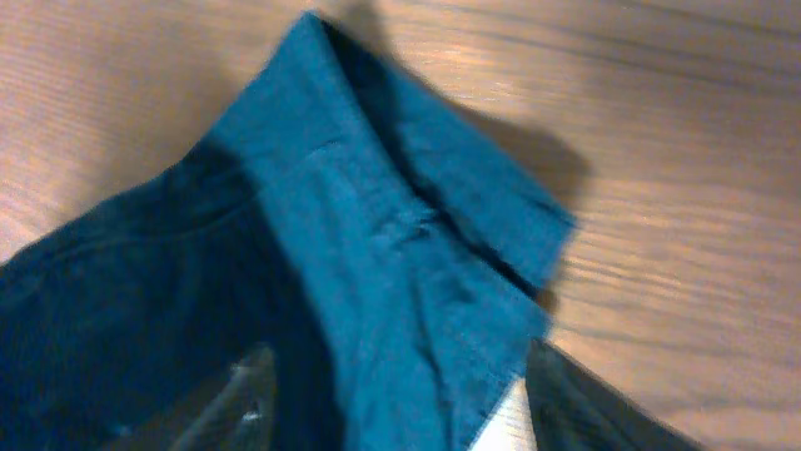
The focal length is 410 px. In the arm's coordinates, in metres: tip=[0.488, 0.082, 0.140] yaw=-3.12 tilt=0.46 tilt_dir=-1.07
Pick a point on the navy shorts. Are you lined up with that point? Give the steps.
Navy shorts: at (346, 237)
Going straight down, the gripper lands at: (447, 285)
Offset right in the image ≈ -0.061 m
Offset up in the image ≈ 0.022 m
Image right, in the arm's axes = (cos(yaw), sin(yaw)) = (cos(-3.12), sin(-3.12)) = (-1.000, -0.022)
Image up, in the arm's axes = (-sin(yaw), cos(yaw)) = (0.022, -1.000)
Move = offset right × image right + offset up × image up = -0.061 × (-1.000, -0.022) + 0.022 × (0.022, -1.000) = (0.061, -0.021) m
New position = tip + move = (0.488, 0.082) + (0.061, -0.021) = (0.549, 0.061) m
Length of the move = √(0.061² + (-0.021)²) = 0.065 m
Lined up (within 0.02 m)? 0.065 ≥ 0.02, so no
